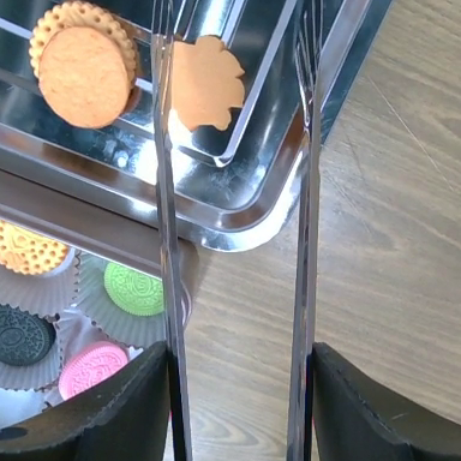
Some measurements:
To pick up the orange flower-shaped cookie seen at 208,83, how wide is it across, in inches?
The orange flower-shaped cookie seen at 208,83: about 1.4 in.
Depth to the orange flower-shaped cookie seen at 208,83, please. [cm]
About 22.7 cm from the camera.
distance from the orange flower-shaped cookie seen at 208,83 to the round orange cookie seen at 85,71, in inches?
About 2.3 in, straight-line.
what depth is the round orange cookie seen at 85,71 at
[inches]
I'd say 8.6 in.
